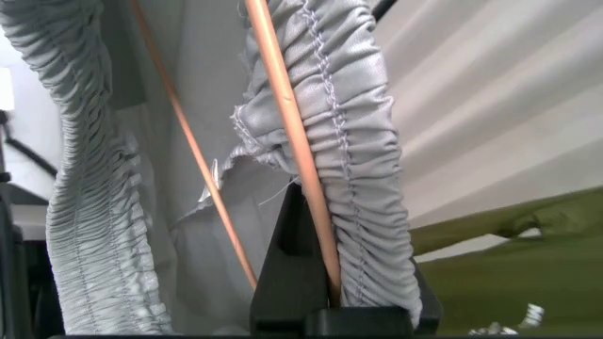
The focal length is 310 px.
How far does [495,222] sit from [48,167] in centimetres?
115.0

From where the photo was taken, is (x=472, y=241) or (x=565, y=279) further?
(x=472, y=241)

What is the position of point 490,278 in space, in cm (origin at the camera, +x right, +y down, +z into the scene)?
(29.0, 16.5, 45.2)

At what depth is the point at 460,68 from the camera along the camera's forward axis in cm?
105.4

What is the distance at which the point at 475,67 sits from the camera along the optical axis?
3.332ft

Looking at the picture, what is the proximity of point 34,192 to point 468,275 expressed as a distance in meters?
1.09

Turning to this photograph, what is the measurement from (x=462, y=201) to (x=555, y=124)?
38.3cm

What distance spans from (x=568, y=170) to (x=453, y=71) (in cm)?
47.5

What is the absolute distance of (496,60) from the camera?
3.157 ft

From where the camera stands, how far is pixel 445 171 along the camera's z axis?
1177 millimetres

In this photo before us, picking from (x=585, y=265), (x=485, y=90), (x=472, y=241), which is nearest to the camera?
(x=585, y=265)

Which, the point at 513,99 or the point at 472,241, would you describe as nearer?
the point at 472,241

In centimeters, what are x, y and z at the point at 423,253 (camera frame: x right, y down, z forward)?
(26.6, 18.1, 64.5)

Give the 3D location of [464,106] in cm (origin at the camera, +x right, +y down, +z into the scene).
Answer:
(59.0, -22.4, 106.9)

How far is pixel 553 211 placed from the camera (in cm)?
42.1

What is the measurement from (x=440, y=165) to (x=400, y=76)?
407mm

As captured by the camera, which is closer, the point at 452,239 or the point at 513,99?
the point at 452,239

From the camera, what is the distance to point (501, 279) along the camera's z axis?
1.435ft

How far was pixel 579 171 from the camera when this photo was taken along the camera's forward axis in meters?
0.83

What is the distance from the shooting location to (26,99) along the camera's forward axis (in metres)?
0.93

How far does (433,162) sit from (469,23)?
0.51 metres

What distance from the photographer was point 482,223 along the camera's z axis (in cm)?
53.9

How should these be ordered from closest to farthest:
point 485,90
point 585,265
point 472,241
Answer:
point 585,265 < point 472,241 < point 485,90
